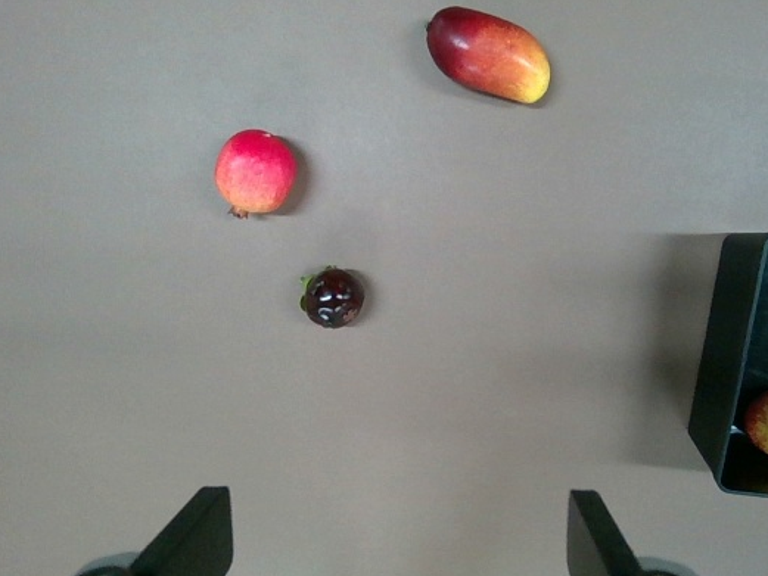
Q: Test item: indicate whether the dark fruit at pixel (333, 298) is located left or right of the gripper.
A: left
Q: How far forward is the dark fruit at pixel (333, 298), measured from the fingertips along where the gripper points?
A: 40.1 centimeters
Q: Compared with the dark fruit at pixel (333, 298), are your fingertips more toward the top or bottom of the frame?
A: bottom
